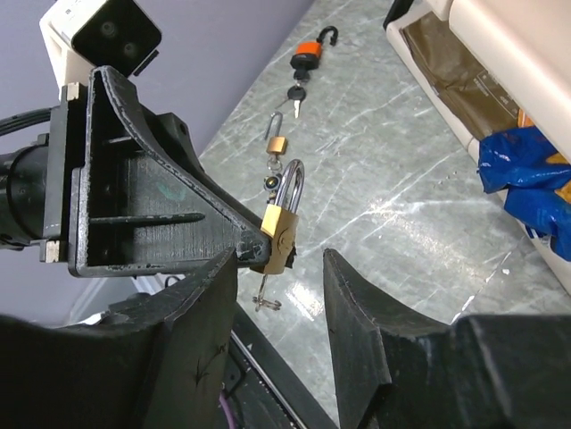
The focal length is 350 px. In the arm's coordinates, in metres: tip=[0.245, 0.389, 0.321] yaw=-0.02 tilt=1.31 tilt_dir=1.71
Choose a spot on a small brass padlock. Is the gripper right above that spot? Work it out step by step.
Small brass padlock: pixel (276, 143)
Spot straight below the gripper: (424, 320)
Error right in the image ≈ -0.189 m
Error up in the image ≈ 0.281 m
Image right, in the arm's axes = (cos(yaw), sin(yaw)) = (cos(-0.02), sin(-0.02)) = (1.000, -0.020)
Image up, in the arm's axes = (-sin(yaw), cos(yaw)) = (0.020, 1.000)
Move = error right × image right + error up × image up = -0.189 × (1.000, -0.020) + 0.281 × (0.020, 1.000) = (-0.183, 0.285) m
Target = tip + move = (0.245, 0.389) + (-0.183, 0.285) = (0.062, 0.674) m
Length of the move = √((-0.183)² + 0.285²) = 0.339 m
Lined up (within 0.02 m)? 0.339 ≥ 0.02, so no
